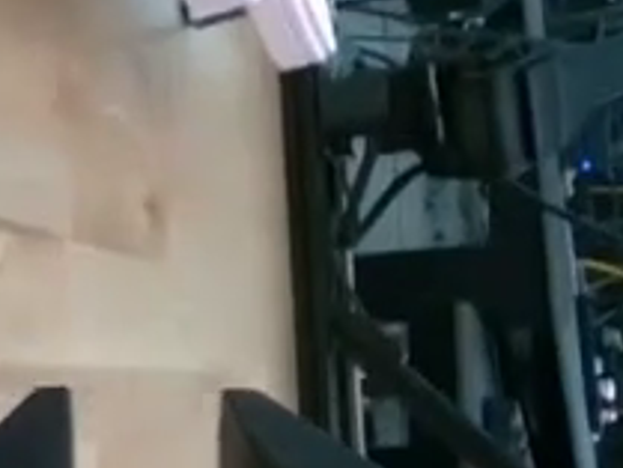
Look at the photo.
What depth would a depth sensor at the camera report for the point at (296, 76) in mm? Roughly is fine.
662 mm
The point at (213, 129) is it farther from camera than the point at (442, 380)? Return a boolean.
false
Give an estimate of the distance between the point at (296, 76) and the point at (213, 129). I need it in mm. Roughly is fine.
169 mm
